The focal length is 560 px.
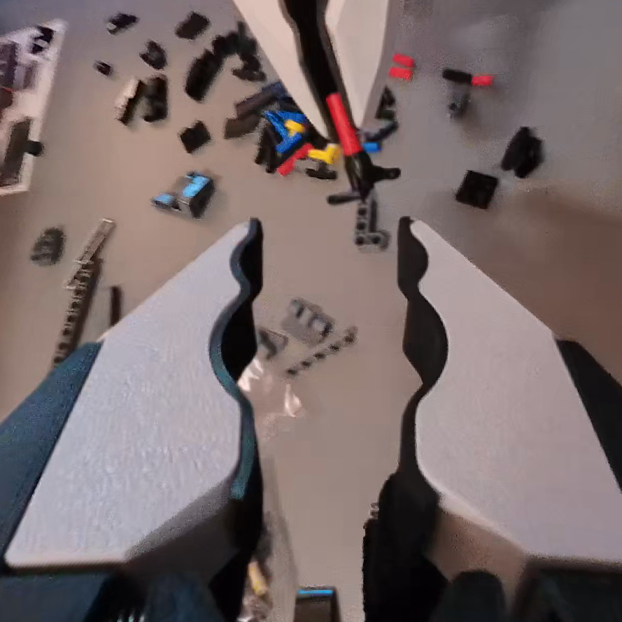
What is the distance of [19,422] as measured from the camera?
0.081 metres

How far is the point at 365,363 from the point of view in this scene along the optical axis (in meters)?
0.264

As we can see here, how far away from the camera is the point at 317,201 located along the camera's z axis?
30.1cm

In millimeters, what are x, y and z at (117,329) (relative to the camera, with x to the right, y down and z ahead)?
(-33, 3, 97)

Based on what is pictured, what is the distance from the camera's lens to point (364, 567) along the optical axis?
0.239 metres

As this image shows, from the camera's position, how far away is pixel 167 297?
0.344 feet

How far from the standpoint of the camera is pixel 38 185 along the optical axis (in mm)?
384

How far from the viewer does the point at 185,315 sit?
3.94 inches

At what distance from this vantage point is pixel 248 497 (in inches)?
2.92

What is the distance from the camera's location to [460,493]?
6.9 cm
